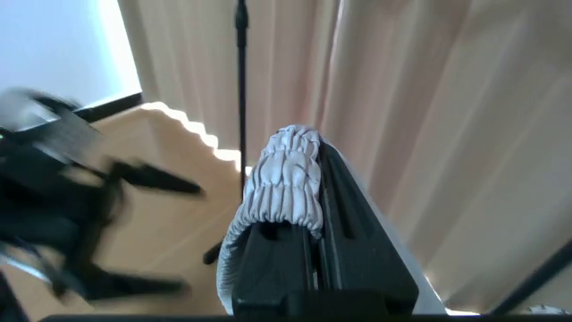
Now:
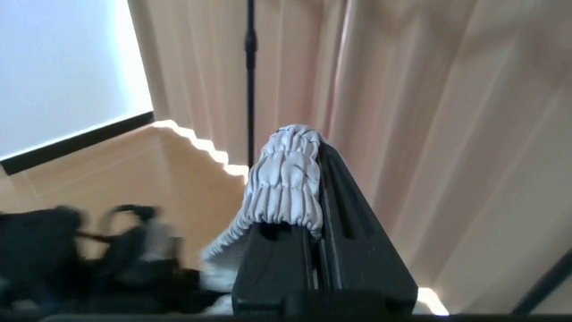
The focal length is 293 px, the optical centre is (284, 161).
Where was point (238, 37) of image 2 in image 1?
[228, 13]
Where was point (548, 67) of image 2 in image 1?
[554, 48]
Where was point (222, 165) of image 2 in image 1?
[212, 149]
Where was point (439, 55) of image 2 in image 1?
[440, 35]
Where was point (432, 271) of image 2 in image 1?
[424, 255]
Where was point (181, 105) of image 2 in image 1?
[172, 87]
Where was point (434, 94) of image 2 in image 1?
[434, 76]
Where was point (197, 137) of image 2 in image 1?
[189, 119]
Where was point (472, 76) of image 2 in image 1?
[473, 58]
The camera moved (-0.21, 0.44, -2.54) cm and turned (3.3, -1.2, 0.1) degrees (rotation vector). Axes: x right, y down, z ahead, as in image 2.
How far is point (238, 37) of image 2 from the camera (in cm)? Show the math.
Match in image 1: (228, 13)
Lens distortion: small
With the camera's turn undone = (228, 13) rotated by (-3.3, 1.2, -0.1) degrees = (236, 34)
Parallax in y = 34 - 37 = -3 px, too small to triangulate
Estimated depth ≈ 91.2 cm
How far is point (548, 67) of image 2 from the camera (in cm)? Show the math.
Match in image 1: (554, 48)
Lens distortion: small
With the camera's turn undone = (554, 48) rotated by (-3.3, 1.2, -0.1) degrees = (560, 65)
Parallax in x = 560 - 548 = 12 px
Pixels from centre = 560 - 284 = 276 px
Depth = (focal length * move right - pixels from centre * move ahead) / parallax = (293 * (-0.21) - 276 * (-2.54)) / 12 = (-61.53 - (-701.04)) / 12 = 639.51 / 12 = 53.3 cm
